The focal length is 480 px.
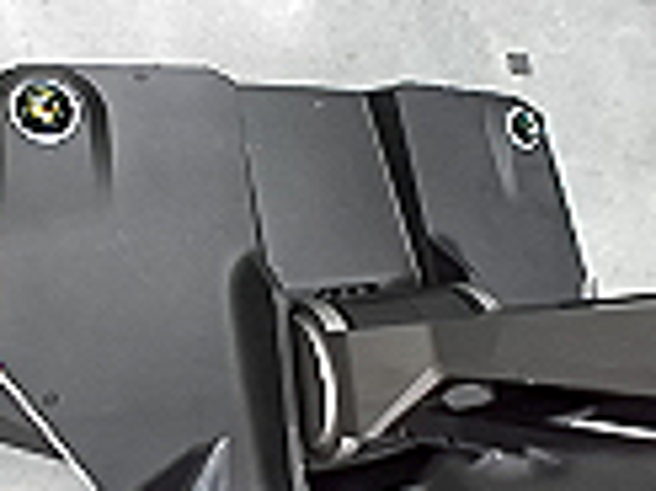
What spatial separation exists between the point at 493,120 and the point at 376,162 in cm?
16.6

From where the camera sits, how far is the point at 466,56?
1014mm

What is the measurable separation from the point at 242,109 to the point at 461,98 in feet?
0.90

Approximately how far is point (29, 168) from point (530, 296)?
1.748 ft

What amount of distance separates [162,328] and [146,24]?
1.826ft

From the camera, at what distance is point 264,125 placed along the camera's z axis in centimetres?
53.4

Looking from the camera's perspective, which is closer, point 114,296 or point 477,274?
point 114,296

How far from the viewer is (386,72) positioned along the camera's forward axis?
92.5cm

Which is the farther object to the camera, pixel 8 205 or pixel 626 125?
pixel 626 125

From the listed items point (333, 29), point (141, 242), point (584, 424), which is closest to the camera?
point (584, 424)

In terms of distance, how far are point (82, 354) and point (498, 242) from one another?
45.2 cm

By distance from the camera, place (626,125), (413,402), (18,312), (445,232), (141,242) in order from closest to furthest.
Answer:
1. (413,402)
2. (18,312)
3. (141,242)
4. (445,232)
5. (626,125)

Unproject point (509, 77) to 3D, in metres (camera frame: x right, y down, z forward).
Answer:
(0.383, -0.358, 1.059)

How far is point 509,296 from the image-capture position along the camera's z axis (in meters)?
0.56

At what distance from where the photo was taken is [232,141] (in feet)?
1.52

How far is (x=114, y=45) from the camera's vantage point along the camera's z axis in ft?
2.32

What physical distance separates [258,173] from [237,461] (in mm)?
279

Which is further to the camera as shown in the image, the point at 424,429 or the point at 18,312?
the point at 18,312

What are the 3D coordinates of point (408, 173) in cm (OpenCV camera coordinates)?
(9.1, -8.2, 56.1)

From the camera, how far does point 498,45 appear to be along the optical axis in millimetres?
1054

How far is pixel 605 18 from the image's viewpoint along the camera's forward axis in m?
1.22

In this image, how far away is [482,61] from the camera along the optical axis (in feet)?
3.38

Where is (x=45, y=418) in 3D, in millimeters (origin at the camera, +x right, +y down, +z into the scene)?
(-211, 130, 346)
